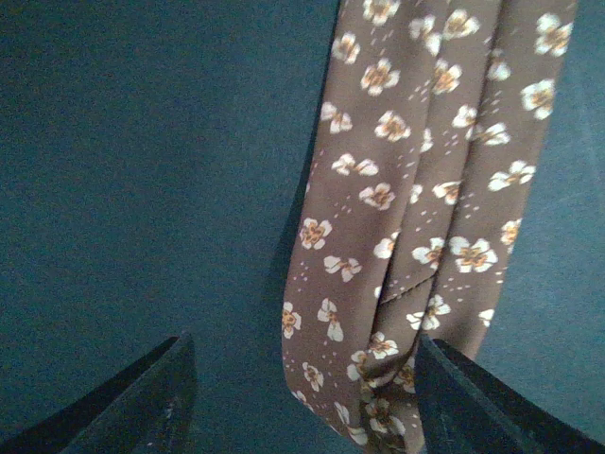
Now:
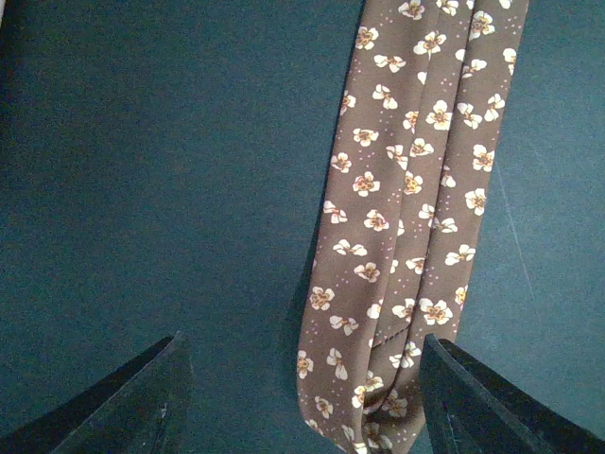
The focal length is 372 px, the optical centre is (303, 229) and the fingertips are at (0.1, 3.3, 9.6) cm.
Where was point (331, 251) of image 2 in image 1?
[329, 170]
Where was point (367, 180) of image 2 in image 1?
[381, 71]
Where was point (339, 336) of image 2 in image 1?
[336, 283]
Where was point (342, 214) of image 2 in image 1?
[346, 119]
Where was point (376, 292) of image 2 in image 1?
[389, 223]
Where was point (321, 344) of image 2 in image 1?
[312, 294]
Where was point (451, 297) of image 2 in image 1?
[496, 235]
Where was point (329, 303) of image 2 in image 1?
[324, 239]
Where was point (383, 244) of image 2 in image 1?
[401, 158]
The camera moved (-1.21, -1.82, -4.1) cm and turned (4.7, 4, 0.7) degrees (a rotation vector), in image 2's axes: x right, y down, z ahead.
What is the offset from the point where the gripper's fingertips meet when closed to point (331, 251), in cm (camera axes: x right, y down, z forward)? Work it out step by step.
Same point in image 1: (329, 170)
Lens distortion: small
Corrected for the turn = (329, 170) rotated by (-4.7, -4, -0.7) degrees = (302, 201)
Parallax in y = 201 - 251 = -50 px
Pixels from centre = 201 - 229 = -28 px
Depth = (focal length * move down - pixels from centre * move ahead) / parallax = (372 * (-1.82) - (-28) * (-4.1)) / (-50) = (-677.04 - 114.8) / (-50) = -791.84 / (-50) = 15.8 cm
Right of the camera = (x - centre x) * depth / focal length = (331 - 303) * 15.8 / 372 = 1.2 cm
Down from the camera = (y - centre y) * depth / focal length = (251 - 229) * 15.8 / 372 = 0.9 cm
Offset = (right, down, depth) - fingertips = (1.2, 0.9, 15.8) - (0.1, 3.3, 9.6) = (1.1, -2.4, 6.2) cm
Would closing now pinch that exact spot? no
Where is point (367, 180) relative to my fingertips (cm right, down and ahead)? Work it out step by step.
Same point in image 1: (381, 71)
Lens distortion: small
Corrected for the turn = (381, 71) rotated by (-4.7, -4, -0.7) degrees = (351, 107)
Parallax in y = 107 - 180 = -73 px
Pixels from centre = 107 - 229 = -122 px
Depth = (focal length * move down - pixels from centre * move ahead) / parallax = (372 * (-1.82) - (-122) * (-4.1)) / (-73) = (-677.04 - 500.2) / (-73) = -1177.24 / (-73) = 16.1 cm
Right of the camera = (x - centre x) * depth / focal length = (367 - 303) * 16.1 / 372 = 2.8 cm
Down from the camera = (y - centre y) * depth / focal length = (180 - 229) * 16.1 / 372 = -2.1 cm
Offset = (right, down, depth) - fingertips = (2.8, -2.1, 16.1) - (0.1, 3.3, 9.6) = (2.7, -5.4, 6.5) cm
Would closing now pinch that exact spot? no
